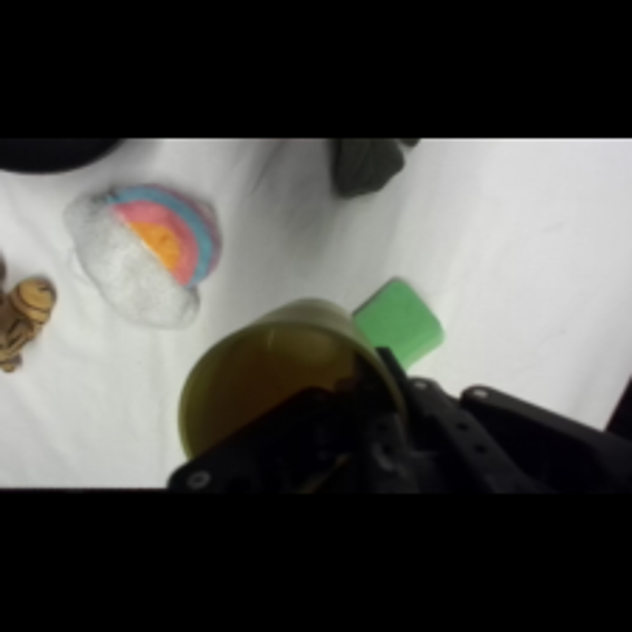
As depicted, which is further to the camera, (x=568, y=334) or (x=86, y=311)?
(x=568, y=334)

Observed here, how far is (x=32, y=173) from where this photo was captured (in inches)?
8.97

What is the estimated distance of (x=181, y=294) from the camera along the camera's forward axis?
284mm

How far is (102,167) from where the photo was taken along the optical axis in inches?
11.36

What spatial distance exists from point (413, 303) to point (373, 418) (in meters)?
0.28

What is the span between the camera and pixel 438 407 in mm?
103

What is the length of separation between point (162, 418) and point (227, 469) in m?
0.34

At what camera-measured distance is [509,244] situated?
1.255 feet

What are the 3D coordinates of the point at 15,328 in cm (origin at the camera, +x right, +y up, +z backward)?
(-26.0, -0.7, -29.5)

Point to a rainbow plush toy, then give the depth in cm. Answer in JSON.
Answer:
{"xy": [148, 252], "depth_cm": 26.0}

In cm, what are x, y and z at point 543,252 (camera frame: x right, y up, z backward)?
(26.1, 7.8, -39.4)

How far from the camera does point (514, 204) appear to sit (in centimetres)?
36.8

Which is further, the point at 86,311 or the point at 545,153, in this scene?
the point at 545,153

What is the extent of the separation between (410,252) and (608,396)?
0.40 meters

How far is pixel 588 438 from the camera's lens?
0.304 feet

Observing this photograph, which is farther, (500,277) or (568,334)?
(568,334)

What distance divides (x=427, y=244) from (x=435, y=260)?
0.073ft

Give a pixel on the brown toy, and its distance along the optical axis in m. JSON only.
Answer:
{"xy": [23, 320], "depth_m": 0.302}

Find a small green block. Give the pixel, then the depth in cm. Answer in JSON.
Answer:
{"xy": [399, 320], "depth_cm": 35.5}

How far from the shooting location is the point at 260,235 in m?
0.33

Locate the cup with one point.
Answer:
(275,382)
